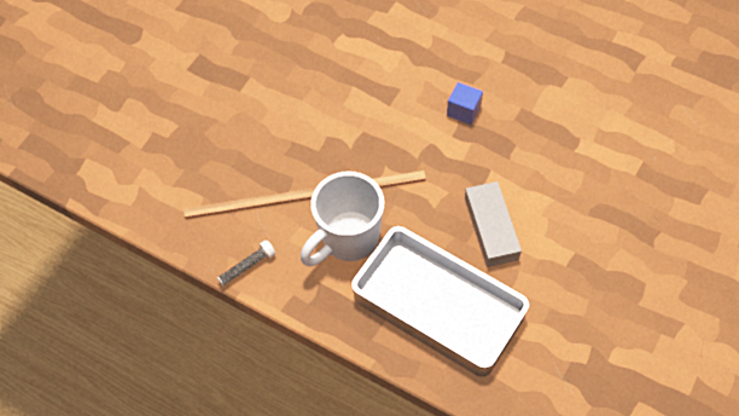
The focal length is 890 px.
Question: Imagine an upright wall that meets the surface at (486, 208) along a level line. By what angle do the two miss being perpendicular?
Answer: 0°

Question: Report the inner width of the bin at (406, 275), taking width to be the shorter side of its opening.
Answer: 7.8 centimetres

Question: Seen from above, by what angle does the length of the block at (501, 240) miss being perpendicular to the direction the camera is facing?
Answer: 77°

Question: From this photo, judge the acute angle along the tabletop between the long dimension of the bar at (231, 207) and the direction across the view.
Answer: 10°

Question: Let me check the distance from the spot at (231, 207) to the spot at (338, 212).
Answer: 11.6 centimetres

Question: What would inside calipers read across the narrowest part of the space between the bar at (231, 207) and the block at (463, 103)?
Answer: 8.0 centimetres

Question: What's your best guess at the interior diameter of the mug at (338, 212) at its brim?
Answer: 6.4 centimetres

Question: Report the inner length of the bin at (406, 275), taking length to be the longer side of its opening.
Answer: 15.3 centimetres

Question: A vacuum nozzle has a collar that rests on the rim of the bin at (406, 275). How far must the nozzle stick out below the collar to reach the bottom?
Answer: 2.6 centimetres

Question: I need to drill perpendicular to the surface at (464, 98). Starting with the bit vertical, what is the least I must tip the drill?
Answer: 1°

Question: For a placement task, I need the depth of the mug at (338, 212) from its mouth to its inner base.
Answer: 6.6 centimetres

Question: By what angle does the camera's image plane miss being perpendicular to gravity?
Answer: 30°

